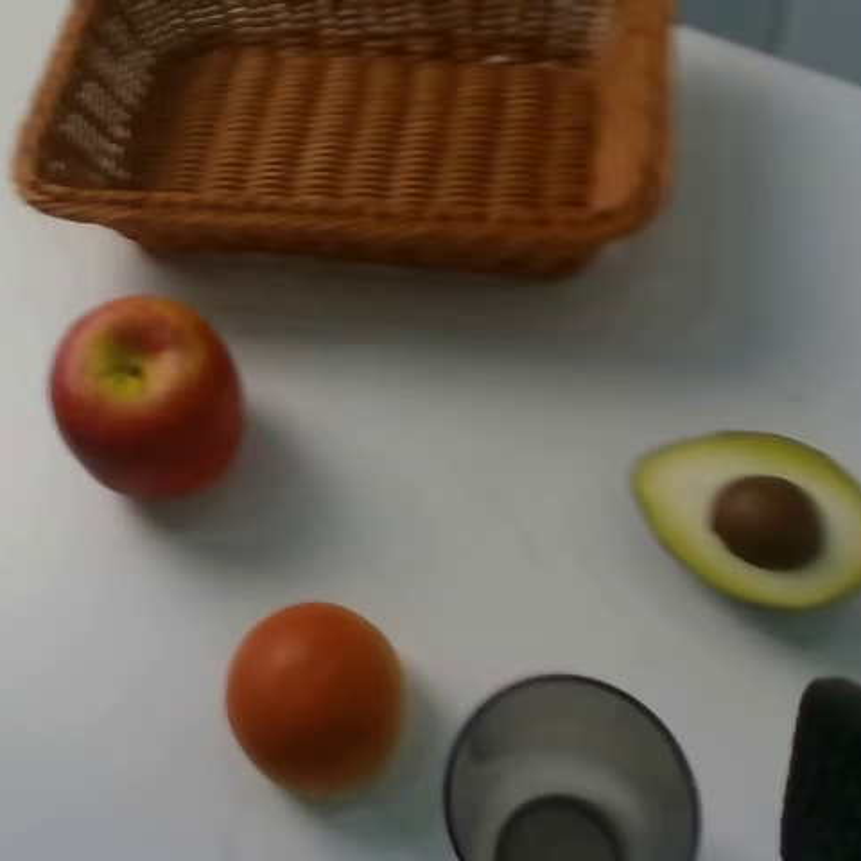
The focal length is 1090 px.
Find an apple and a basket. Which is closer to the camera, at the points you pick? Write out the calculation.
Apple: pixel (147, 397), depth ≈ 40.5 cm
Basket: pixel (343, 126), depth ≈ 55.2 cm
Compare the depths: 40.5 < 55.2
Closer: apple
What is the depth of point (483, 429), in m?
0.472
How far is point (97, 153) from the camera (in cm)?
52.5
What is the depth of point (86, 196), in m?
0.472
